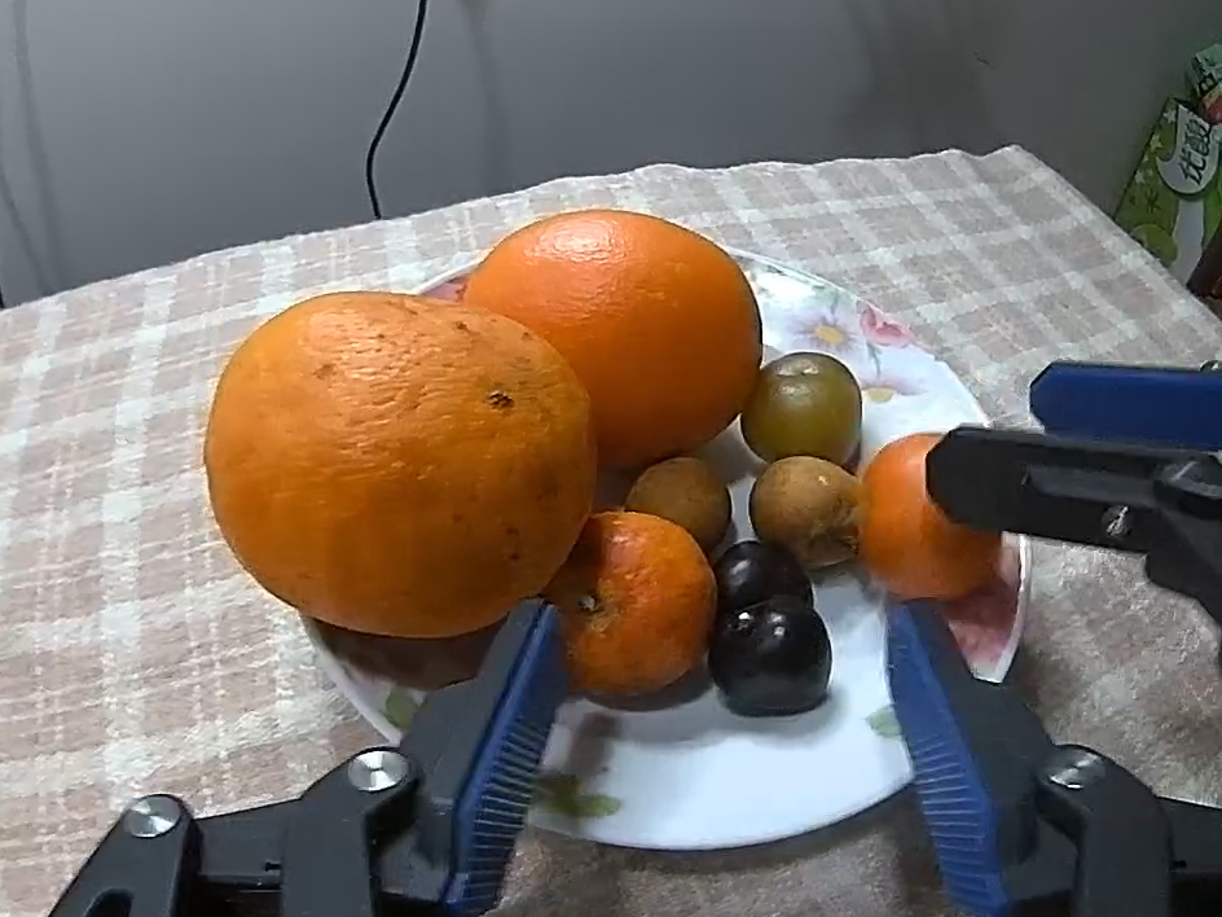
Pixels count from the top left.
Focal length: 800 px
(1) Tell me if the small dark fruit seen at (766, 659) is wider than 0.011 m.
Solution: Yep.
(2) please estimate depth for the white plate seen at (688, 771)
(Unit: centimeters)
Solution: About 14.2 cm.
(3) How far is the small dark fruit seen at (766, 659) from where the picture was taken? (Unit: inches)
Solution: About 6.0 in.
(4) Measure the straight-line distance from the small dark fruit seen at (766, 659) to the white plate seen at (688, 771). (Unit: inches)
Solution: About 1.1 in.
